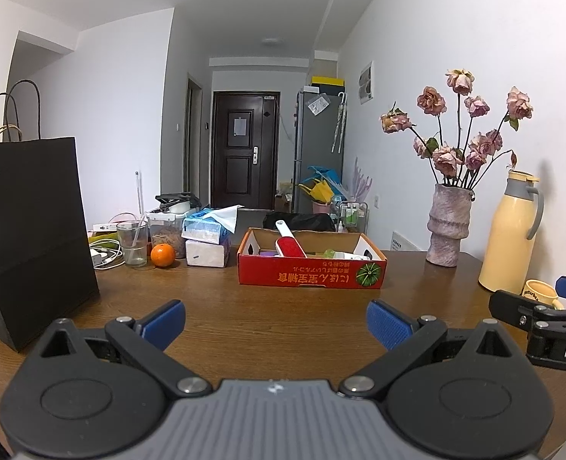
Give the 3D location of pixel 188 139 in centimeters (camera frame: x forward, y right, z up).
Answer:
(384.6, -136.2, 131.2)

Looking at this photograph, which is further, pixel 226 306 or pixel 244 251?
pixel 244 251

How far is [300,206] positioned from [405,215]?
5.941ft

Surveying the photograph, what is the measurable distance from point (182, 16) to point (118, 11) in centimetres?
78.2

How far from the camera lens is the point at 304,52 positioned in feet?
12.596

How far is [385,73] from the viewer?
1816 millimetres

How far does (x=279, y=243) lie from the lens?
71.5 cm

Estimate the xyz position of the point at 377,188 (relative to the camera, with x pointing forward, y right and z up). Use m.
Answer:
(2.130, 0.735, 0.323)

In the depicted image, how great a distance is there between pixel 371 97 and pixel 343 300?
2.132 m

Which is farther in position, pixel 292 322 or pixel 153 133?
pixel 153 133

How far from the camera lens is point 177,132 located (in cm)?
313.4

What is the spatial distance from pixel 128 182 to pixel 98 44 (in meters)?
1.782

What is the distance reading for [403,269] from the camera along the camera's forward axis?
28.87 inches

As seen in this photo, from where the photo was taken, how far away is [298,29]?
9.808 feet

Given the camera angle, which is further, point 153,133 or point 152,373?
point 153,133

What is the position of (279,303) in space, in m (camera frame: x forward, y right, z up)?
(0.540, -0.007, -0.142)

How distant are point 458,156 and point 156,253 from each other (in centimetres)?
84.2

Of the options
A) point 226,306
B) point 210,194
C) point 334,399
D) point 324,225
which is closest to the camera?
point 334,399

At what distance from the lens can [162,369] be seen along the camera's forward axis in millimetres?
63

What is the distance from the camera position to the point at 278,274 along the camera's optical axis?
60.5 centimetres

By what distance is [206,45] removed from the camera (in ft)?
11.577

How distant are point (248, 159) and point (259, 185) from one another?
0.493 m

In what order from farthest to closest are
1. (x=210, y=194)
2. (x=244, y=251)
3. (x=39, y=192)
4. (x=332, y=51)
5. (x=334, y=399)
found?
(x=210, y=194), (x=332, y=51), (x=244, y=251), (x=39, y=192), (x=334, y=399)
